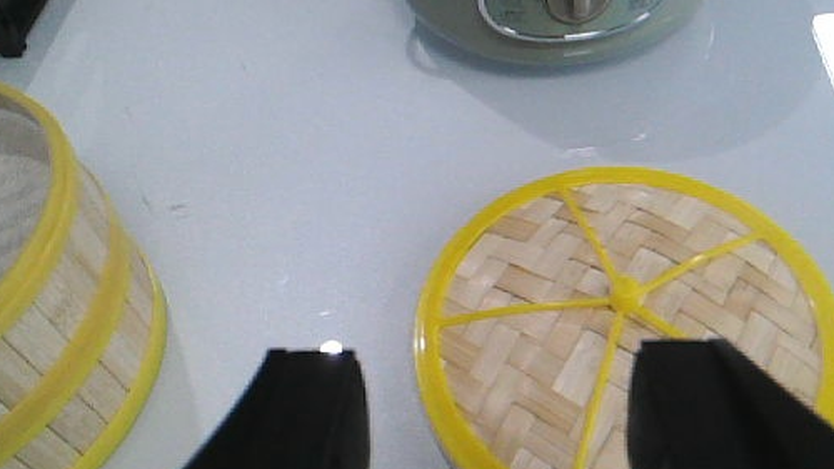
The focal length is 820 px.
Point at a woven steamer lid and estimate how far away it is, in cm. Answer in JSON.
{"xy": [589, 262], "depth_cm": 43.7}
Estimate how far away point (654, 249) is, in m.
0.44
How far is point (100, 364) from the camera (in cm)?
40.3
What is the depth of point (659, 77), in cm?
57.9
